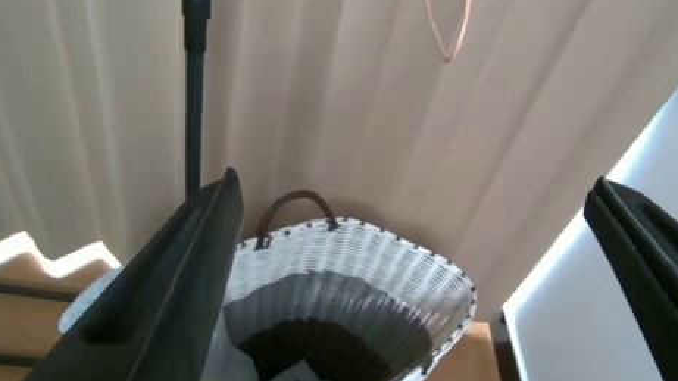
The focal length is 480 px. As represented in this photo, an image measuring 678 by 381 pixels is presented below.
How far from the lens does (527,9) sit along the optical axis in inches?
29.20

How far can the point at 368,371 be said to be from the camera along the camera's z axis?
1.04 m

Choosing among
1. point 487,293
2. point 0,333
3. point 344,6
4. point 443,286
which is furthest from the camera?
point 487,293

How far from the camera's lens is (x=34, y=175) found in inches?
40.27

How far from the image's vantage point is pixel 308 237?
85.7cm

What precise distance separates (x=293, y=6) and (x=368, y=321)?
2.053ft

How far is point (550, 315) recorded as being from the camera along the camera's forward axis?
108.1cm

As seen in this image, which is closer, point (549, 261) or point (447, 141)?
point (447, 141)

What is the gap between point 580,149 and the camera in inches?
36.52

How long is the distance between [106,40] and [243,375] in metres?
0.62

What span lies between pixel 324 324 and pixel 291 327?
0.07 meters

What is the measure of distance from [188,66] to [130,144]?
0.39 m

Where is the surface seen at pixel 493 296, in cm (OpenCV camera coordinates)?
(41.5, 28.4, 124.2)

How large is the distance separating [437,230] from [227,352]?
1.721ft

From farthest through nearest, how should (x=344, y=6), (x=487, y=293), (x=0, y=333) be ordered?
1. (x=487, y=293)
2. (x=0, y=333)
3. (x=344, y=6)

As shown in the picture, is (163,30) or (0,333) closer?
(163,30)

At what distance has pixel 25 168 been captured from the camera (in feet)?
3.28

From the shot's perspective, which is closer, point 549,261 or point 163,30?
point 163,30

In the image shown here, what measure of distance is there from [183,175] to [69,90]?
268mm

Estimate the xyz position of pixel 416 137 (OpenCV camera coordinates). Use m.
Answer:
(0.153, -0.101, 0.924)

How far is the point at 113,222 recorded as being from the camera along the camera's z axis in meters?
1.11

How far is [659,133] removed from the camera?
2.846 feet

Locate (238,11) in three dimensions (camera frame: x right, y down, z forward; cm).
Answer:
(-15.4, -28.0, 78.1)
